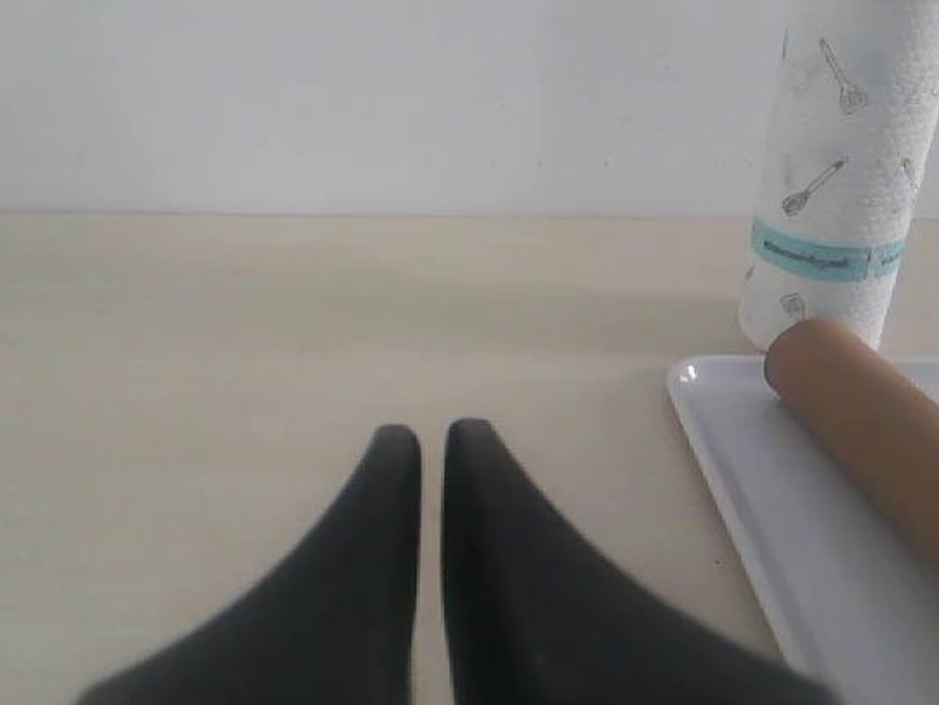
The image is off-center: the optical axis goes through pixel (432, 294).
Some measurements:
Quick one: the cardboard tube relative to the gripper fingertips, in cm, axes x right, y down, z forward?

(20.6, 4.1, 24.8)

